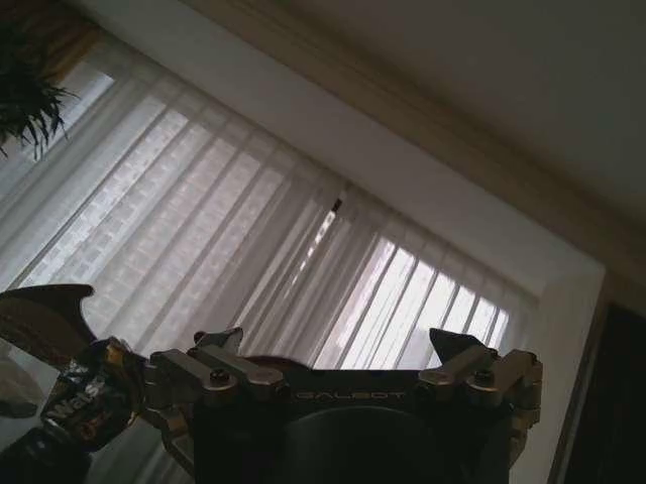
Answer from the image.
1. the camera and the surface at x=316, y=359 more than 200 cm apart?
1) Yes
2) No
1
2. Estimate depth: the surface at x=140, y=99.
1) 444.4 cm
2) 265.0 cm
2
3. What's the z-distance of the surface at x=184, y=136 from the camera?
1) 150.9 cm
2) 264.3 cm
2
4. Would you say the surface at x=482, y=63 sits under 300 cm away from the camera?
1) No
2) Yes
2
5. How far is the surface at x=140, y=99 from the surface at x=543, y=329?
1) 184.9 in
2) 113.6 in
2
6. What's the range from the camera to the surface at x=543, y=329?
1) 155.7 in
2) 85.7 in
2
